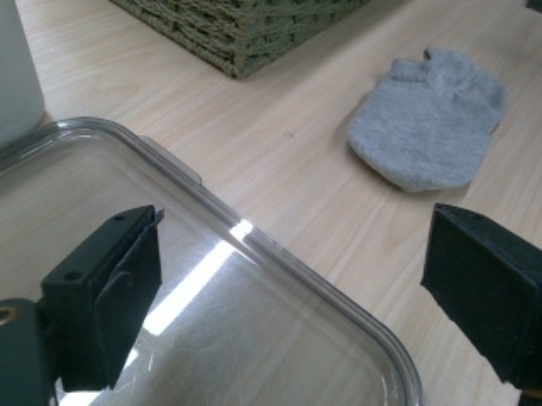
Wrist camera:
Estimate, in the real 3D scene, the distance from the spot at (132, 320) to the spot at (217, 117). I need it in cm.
15.1 cm
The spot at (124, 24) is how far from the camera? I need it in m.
0.245 m
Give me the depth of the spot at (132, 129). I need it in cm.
19.2 cm
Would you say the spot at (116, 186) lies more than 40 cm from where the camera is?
Nope
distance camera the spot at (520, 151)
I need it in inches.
9.6 in
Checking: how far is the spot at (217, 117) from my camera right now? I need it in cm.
20.9 cm
